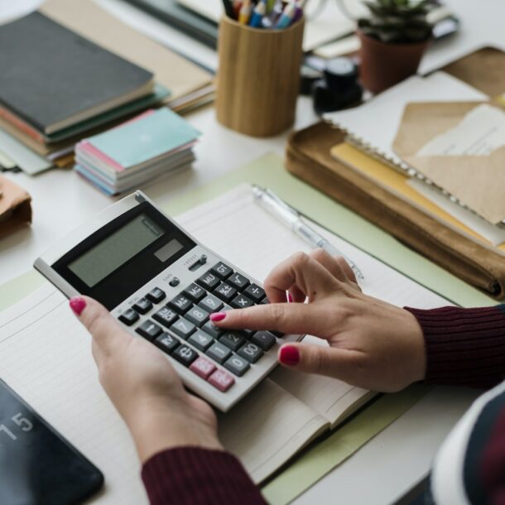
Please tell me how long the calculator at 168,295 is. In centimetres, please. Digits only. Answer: 16.1
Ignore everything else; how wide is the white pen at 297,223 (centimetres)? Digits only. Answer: 1.1
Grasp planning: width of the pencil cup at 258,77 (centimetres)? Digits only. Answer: 7.0
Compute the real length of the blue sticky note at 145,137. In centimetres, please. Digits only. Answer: 8.1
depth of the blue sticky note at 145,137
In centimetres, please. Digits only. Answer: 92.1
